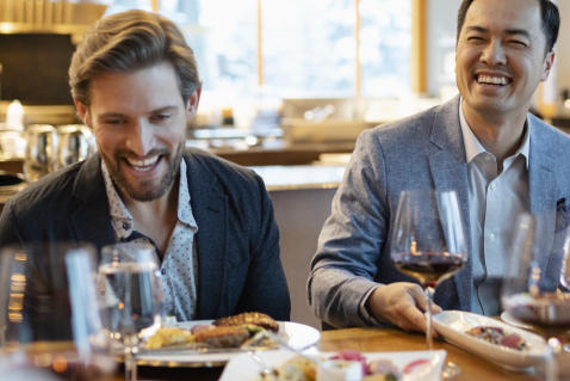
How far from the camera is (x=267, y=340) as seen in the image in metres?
1.48

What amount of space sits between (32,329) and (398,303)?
2.90ft

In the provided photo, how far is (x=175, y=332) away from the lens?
4.87 feet

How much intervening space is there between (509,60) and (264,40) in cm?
855

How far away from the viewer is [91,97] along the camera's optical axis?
6.48 ft

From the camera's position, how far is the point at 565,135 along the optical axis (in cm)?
244

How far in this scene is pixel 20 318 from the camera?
0.91 metres

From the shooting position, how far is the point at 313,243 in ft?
13.2

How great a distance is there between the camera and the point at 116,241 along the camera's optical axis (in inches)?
78.9

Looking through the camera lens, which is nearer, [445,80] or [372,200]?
[372,200]

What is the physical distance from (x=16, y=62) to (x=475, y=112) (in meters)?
7.43

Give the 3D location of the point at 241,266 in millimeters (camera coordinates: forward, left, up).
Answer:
(2129, 98, -173)

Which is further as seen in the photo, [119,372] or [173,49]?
[173,49]

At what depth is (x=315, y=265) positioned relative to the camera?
7.21 feet

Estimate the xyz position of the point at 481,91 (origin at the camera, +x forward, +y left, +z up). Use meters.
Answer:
(2.26, -0.48, 0.24)

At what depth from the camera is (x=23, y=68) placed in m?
9.05

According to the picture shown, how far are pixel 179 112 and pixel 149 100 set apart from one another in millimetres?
90

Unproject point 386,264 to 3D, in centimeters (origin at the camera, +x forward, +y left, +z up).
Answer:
(226, -25, -18)

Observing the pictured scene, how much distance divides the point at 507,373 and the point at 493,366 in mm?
38

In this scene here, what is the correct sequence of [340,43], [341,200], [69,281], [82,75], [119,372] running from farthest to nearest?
[340,43], [341,200], [82,75], [119,372], [69,281]

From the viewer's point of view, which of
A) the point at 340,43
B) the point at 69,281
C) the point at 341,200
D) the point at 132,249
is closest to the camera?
the point at 69,281

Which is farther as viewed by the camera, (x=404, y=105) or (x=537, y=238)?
(x=404, y=105)

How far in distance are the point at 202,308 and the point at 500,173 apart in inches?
32.0
